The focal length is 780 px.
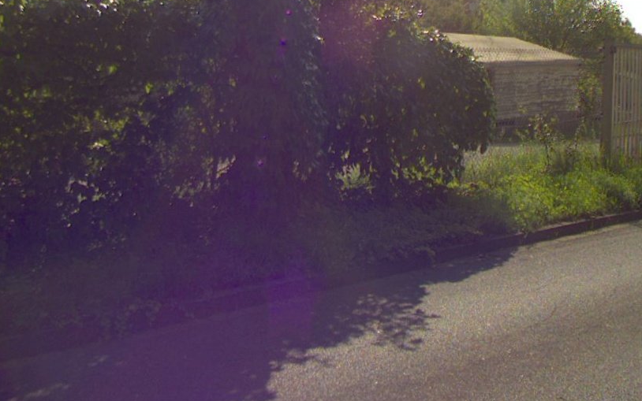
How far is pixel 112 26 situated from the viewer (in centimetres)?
599

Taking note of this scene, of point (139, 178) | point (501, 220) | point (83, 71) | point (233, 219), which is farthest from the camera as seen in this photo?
point (501, 220)

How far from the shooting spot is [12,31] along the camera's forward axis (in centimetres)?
565

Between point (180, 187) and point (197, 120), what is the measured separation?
25.6 inches

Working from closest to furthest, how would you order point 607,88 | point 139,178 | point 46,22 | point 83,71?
point 46,22 < point 83,71 < point 139,178 < point 607,88

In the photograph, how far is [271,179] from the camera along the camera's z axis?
6.67 metres

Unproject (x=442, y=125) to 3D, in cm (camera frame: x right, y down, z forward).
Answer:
(141, -85, 922)

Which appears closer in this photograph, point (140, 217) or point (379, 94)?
point (140, 217)

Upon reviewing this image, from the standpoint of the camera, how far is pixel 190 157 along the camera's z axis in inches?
271

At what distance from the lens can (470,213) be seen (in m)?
8.58

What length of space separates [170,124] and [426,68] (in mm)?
3354

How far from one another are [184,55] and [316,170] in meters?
1.50

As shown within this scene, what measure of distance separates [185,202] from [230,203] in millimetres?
399

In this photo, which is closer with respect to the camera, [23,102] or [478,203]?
[23,102]

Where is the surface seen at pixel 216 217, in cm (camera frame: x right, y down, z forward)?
(-88, 14, 653)

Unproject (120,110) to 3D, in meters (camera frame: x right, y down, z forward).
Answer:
(-1.60, -0.68, 6.10)

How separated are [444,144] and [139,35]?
4056 millimetres

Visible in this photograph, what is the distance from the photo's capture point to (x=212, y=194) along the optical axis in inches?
274

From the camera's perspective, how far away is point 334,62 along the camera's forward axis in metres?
7.81

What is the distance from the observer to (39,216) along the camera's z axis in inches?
225

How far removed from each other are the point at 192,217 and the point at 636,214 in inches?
238

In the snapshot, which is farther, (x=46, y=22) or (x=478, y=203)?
(x=478, y=203)

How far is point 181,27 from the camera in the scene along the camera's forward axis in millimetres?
6556
